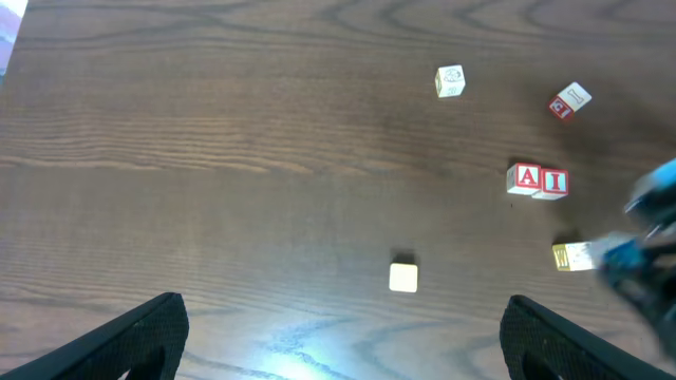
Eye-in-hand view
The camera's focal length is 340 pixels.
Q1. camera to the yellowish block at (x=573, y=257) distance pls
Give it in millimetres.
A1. 381 mm.

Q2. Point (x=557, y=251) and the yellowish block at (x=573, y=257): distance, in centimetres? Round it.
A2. 2 cm.

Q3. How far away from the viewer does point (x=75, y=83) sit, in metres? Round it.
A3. 0.53 m.

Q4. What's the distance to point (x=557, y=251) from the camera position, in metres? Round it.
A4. 0.40 m.

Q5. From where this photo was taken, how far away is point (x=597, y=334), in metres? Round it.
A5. 0.39 m.

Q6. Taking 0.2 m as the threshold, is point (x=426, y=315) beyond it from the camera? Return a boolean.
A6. True

